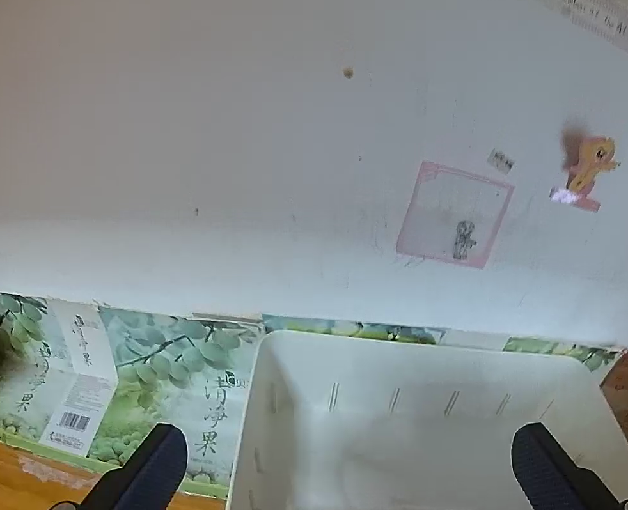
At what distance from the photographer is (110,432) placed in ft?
0.99

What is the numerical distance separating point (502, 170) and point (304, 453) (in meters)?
0.28

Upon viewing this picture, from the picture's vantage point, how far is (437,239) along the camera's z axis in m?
0.28

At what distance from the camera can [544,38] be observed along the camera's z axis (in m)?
0.20

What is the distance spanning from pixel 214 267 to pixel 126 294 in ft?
0.29

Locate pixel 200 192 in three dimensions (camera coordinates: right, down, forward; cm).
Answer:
(-8.0, -4.5, 26.8)

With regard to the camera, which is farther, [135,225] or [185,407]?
[185,407]

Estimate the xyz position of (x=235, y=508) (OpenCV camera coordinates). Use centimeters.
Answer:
(-4.9, 14.4, 19.0)

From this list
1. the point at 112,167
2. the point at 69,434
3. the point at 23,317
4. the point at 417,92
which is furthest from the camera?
the point at 23,317

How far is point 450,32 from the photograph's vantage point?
8.24 inches

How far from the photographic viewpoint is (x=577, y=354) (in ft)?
1.04

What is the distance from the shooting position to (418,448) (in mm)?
322

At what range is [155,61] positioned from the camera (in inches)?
8.83

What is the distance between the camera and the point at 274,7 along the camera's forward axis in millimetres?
209

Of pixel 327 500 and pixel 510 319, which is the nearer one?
pixel 327 500

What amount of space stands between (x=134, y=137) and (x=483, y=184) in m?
0.24

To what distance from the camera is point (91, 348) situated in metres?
0.34

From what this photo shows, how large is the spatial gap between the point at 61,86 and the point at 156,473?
0.907 ft

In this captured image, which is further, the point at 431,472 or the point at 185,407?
the point at 185,407

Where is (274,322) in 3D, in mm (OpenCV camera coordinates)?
(-32, 54, 317)

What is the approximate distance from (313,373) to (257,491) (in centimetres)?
11.6

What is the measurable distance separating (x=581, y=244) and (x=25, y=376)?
56.7cm

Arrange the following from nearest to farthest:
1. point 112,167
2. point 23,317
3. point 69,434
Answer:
point 112,167 → point 69,434 → point 23,317
